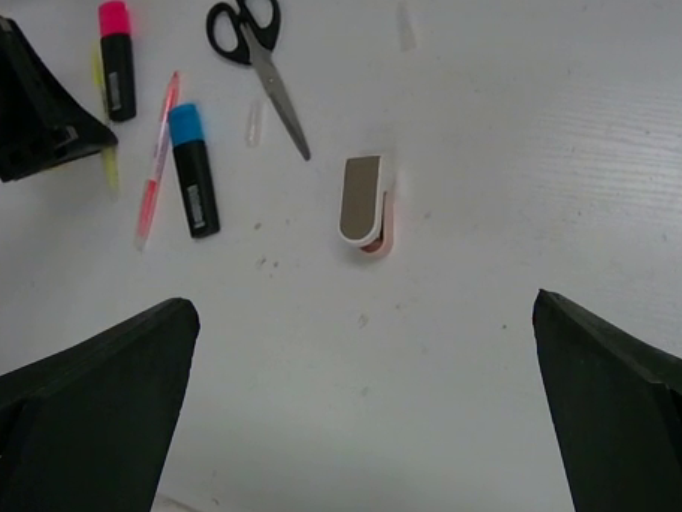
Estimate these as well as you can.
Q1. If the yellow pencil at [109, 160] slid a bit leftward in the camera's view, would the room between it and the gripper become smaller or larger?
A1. larger

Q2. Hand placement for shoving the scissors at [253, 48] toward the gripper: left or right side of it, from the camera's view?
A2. left

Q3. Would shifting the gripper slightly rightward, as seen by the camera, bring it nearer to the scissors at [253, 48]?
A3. no

